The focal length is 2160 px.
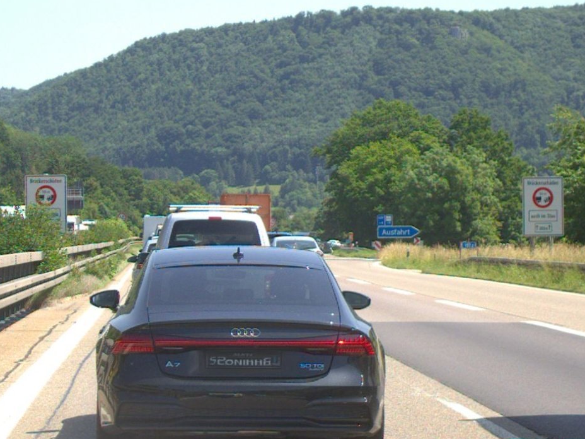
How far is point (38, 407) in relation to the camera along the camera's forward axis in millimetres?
18561

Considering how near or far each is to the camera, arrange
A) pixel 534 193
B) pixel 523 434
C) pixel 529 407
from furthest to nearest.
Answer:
pixel 534 193 → pixel 529 407 → pixel 523 434

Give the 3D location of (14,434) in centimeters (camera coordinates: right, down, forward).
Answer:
(-208, 160, 1602)

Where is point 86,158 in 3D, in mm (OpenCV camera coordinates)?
(-6956, -2053, 72860)

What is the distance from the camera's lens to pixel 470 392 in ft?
68.0

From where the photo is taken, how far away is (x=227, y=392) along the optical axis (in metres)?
12.9

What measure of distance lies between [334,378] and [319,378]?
0.10m

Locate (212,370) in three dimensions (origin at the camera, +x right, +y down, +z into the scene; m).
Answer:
(-0.48, 0.90, 12.98)

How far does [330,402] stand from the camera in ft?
42.4

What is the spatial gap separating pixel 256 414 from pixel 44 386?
27.7 ft

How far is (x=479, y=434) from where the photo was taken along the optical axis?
1656 centimetres

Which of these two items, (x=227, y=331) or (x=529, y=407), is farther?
(x=529, y=407)

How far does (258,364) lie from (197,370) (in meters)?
0.38

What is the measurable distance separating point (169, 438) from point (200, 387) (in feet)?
1.22

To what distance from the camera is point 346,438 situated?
13.0 m

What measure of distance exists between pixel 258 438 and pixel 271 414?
0.58ft

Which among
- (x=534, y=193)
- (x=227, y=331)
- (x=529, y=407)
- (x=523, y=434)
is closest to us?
(x=227, y=331)

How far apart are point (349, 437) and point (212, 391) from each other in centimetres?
93

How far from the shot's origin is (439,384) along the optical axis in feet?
71.0

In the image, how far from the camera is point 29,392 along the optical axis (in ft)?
66.2

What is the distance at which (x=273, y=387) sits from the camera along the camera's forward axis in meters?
13.0

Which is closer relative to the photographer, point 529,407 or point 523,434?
point 523,434
